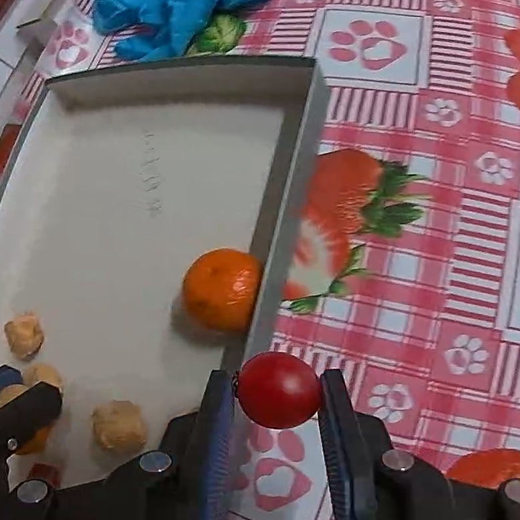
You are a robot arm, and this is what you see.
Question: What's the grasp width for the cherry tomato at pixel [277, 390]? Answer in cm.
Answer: 2.4 cm

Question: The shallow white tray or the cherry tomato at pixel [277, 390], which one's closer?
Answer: The cherry tomato

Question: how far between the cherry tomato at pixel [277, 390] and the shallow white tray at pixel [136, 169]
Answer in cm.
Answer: 18.7 cm

